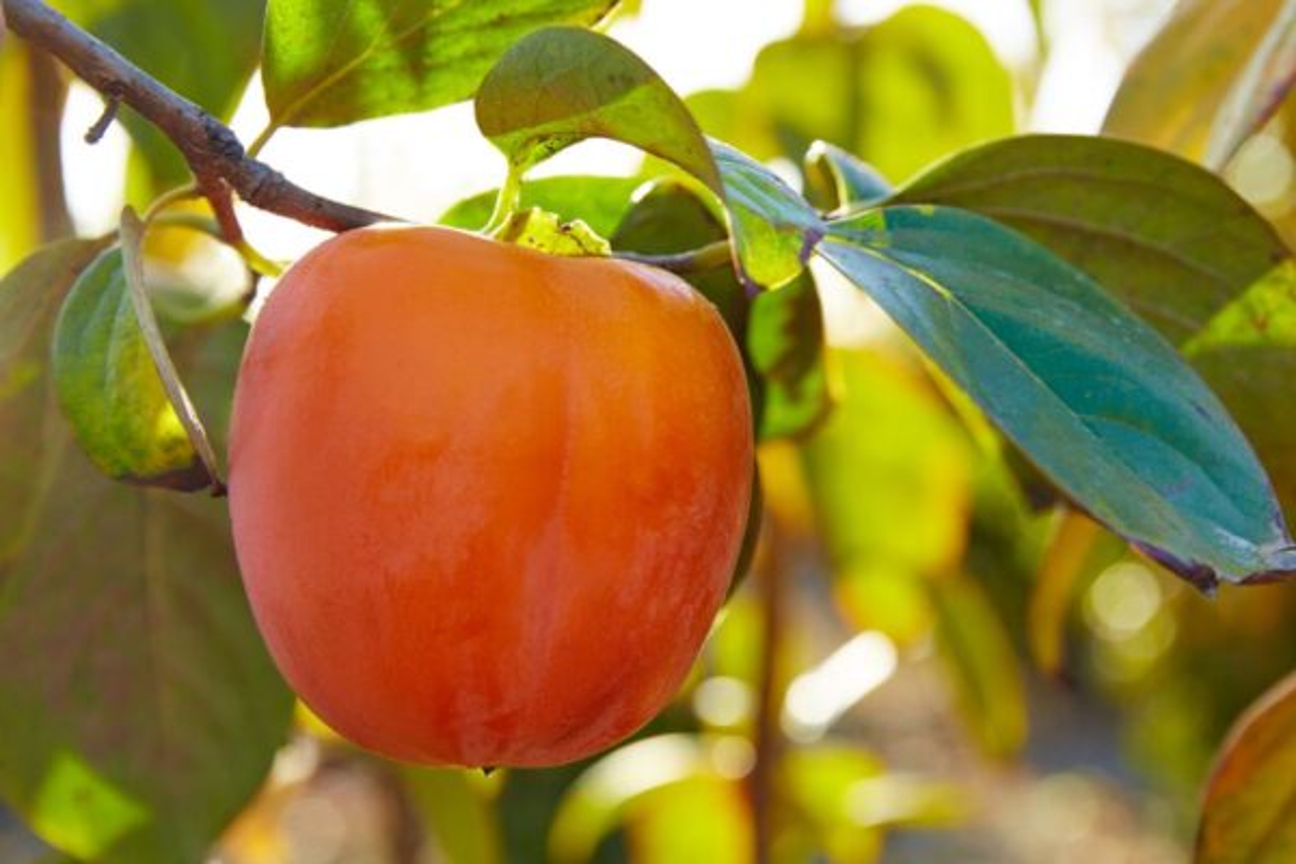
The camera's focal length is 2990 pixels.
Input: how far apart the persimmon at [484, 491] and the green leaf at [1117, 219]
A) 0.157m B) 0.261m C) 0.095m
Output: A) 0.157m
Input: How much jaw opening does the persimmon require?
A) 0.052m B) 0.075m
Output: B) 0.075m
Input: closer one? the green leaf at [1117, 219] / the persimmon
A) the green leaf B) the persimmon
Output: B) the persimmon
